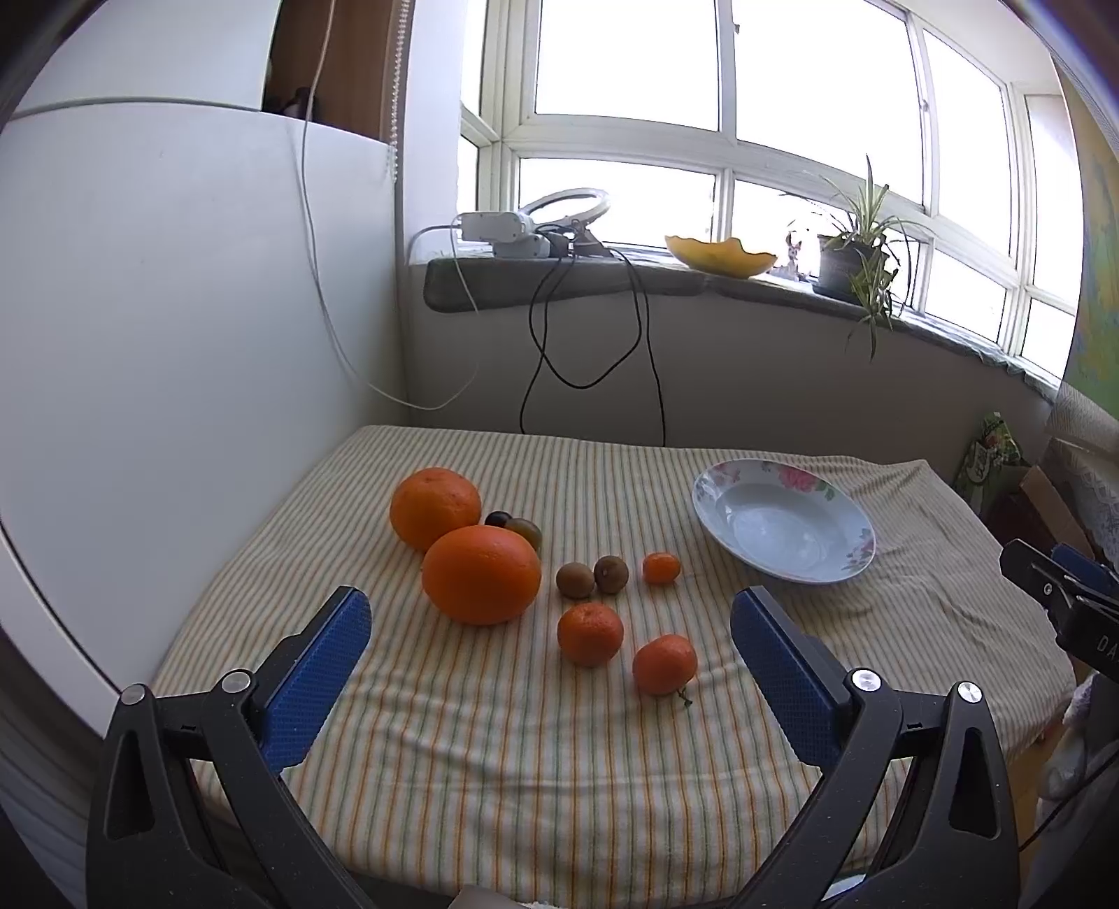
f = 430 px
Which way should the gripper drift, right or left, to steer clear of the potted plant? Answer in JSON.
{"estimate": "left"}
Put a dot at the midpoint of the large orange seen at column 480, row 573 and the potted plant: is the large orange seen at column 480, row 573 to the dot's right or left? Answer in JSON.
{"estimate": "left"}
To lose sight of the white flowered plate seen at column 775, row 516 as quickly as possible by panning, which way should the camera go, right or left? Answer in JSON.
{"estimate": "left"}
Which way, left or right, is the wrong direction to pan the camera to centre the white flowered plate seen at column 775, row 516? Answer in JSON.
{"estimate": "left"}
Of the statements the potted plant is nearer or the large orange seen at column 480, row 573 is nearer, regarding closeness to the lens, which one is an error? Answer in JSON.
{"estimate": "the potted plant is nearer"}
Claim one: the tangerine seen at column 588, row 633 is longer than the white flowered plate seen at column 775, row 516. Claim two: the tangerine seen at column 588, row 633 is shorter than the white flowered plate seen at column 775, row 516. Which one can be accepted, claim two or claim one? Answer in JSON.
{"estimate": "claim two"}
